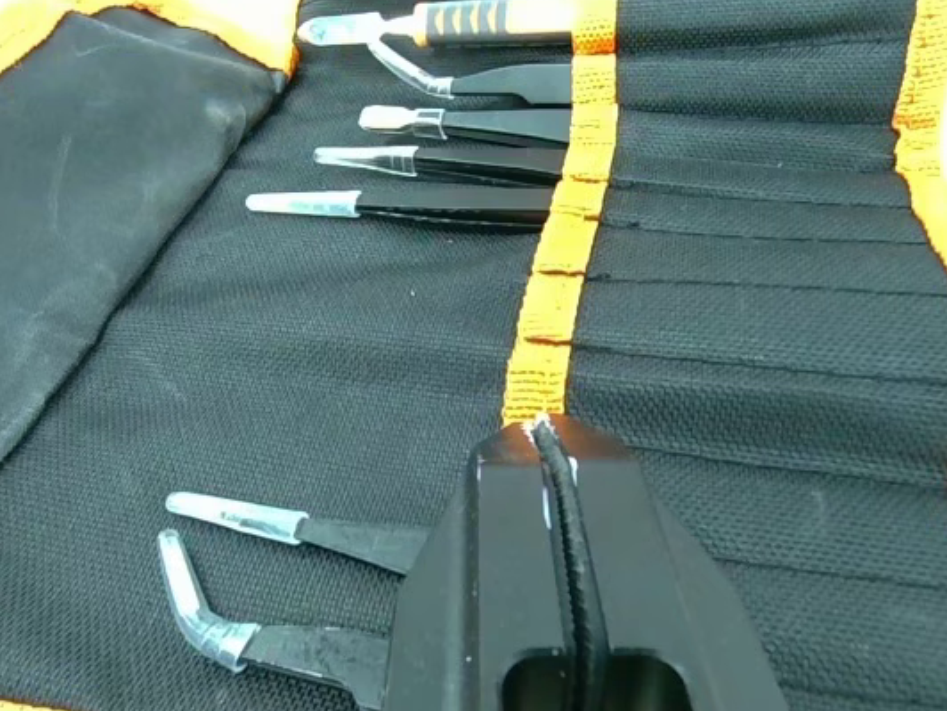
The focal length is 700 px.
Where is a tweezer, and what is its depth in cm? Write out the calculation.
Pixel: (488, 166)
Endpoints: (314, 159), (561, 167)
Size in pixels = √((561 - 314)² + (167 - 159)²) = 247 px
Real size ≈ 5.8 cm
Distance from the camera = focal length × real size / size in pixels = 700 × 5.8 / 247 = 16.4 cm
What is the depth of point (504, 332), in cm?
11.8
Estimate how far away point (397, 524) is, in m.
0.101
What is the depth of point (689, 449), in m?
0.103
